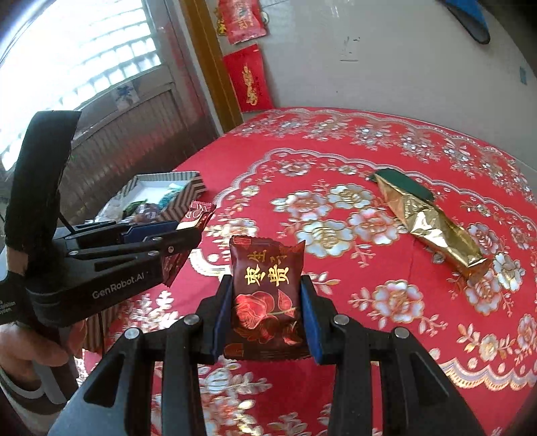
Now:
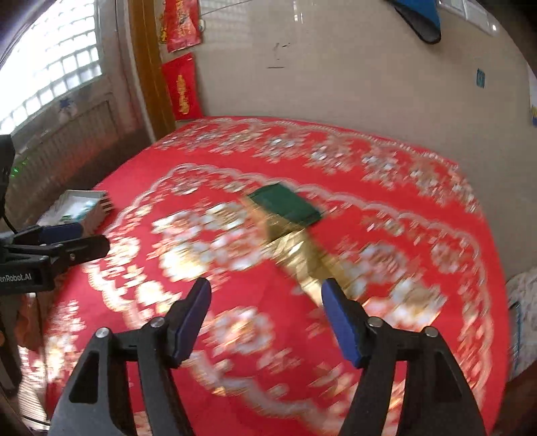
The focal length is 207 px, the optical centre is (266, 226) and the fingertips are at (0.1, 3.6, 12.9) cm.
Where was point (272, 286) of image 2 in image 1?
[415, 258]
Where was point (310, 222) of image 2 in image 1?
[433, 202]
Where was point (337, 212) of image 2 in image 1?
[443, 195]
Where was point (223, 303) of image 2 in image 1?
[376, 277]
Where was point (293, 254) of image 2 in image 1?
[431, 227]
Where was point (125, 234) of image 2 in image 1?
[233, 215]
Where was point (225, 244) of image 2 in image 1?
[361, 222]
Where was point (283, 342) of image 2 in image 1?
[432, 309]
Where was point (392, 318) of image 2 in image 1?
[497, 284]
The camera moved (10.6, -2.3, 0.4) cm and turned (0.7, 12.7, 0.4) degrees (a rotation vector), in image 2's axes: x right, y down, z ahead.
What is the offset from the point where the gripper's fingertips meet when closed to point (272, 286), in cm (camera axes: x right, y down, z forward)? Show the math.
In image 1: (415, 258)
Lens distortion: too large to triangulate
Depth ≈ 19.6 cm
Right of the camera = (x − centre x) × depth / focal length = (272 − 266) × 19.6 / 207 = 0.6 cm
Down from the camera = (y − centre y) × depth / focal length = (286 − 226) × 19.6 / 207 = 5.7 cm
Offset = (right, down, depth) − fingertips = (0.6, 5.7, 19.6) − (0.1, 3.6, 12.9) = (0.5, 2.1, 6.7) cm
Would closing now pinch that exact spot? no
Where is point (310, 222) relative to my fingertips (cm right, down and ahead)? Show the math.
In image 1: (433, 202)
Lens distortion: too large to triangulate
Depth ≈ 24.5 cm
Right of the camera ≈ 5.4 cm
Down from the camera ≈ -0.5 cm
Offset = (right, down, depth) − fingertips = (5.4, -0.5, 24.5) − (0.1, 3.6, 12.9) = (5.3, -4.1, 11.6) cm
Would closing now pinch that exact spot? no
